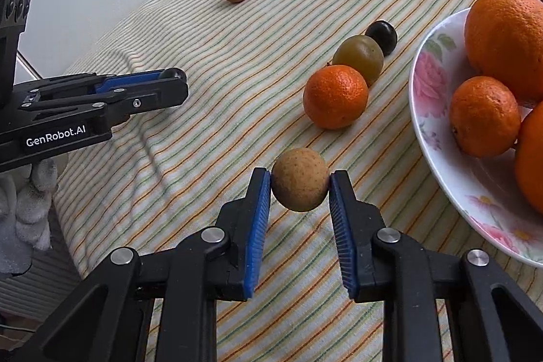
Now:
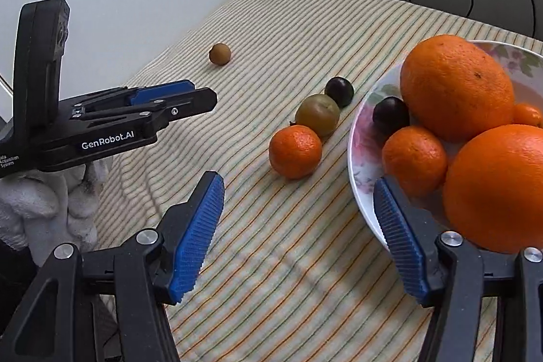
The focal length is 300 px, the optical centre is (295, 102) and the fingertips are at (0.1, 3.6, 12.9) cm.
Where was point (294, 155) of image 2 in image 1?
[340, 99]
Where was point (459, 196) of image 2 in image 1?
[537, 158]
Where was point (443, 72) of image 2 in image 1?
[526, 21]
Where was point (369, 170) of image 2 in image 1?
[433, 123]
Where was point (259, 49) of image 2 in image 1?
out of view
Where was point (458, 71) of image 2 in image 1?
[539, 22]
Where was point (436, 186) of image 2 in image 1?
[509, 146]
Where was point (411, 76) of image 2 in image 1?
[489, 21]
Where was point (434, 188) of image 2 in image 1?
[506, 147]
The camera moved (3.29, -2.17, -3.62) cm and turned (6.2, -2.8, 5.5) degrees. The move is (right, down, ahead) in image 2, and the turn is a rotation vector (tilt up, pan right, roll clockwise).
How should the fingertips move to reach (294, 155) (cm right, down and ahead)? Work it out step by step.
Match in image 1: (340, 99)
Lens distortion: small
With the camera's turn undone = (340, 99) rotated by (-6.2, 2.8, -5.5) degrees = (356, 127)
Parallax in x = 356 - 294 = 62 px
Pixels from centre = 356 - 295 = 61 px
Depth = (focal length * move right - pixels from centre * move ahead) / parallax = (300 * 3.29 - 61 * (-3.62)) / 62 = (987 - (-220.82)) / 62 = 1207.82 / 62 = 19.5 cm
Right of the camera = (x - centre x) * depth / focal length = (294 - 295) * 19.5 / 300 = -0.1 cm
Down from the camera = (y - centre y) * depth / focal length = (155 - 102) * 19.5 / 300 = 3.4 cm
Offset = (right, down, depth) - fingertips = (-0.1, 3.4, 19.5) - (0.1, 3.6, 12.9) = (-0.2, -0.2, 6.6) cm
If I closed now, would that point be between the fingertips? no
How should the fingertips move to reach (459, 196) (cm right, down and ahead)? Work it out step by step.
Match in image 1: (537, 158)
Lens distortion: too large to triangulate
Estimated depth: about 12.0 cm
Right of the camera: about 7.6 cm
Down from the camera: about 4.4 cm
Offset = (right, down, depth) - fingertips = (7.6, 4.4, 12.0) - (0.1, 3.6, 12.9) = (7.5, 0.8, -0.9) cm
If I closed now, would that point be between the fingertips? no
